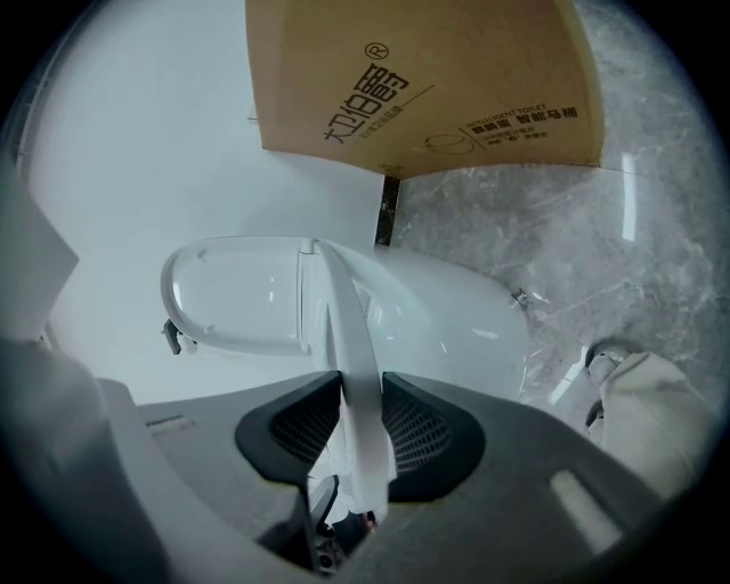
Please tell me whether the spot at pixel (408, 220) or the raised lid @ (233, 294) is farther from the camera. Reply in plain English.
The spot at pixel (408, 220) is farther.

So how far away from us is the spot at pixel (285, 225) in this picture? Reply in plain English.
About 0.673 meters.

How much distance lies between the raised lid @ (233, 294) and the spot at pixel (285, 225), point to point? Reply in plain English.
roughly 0.358 meters

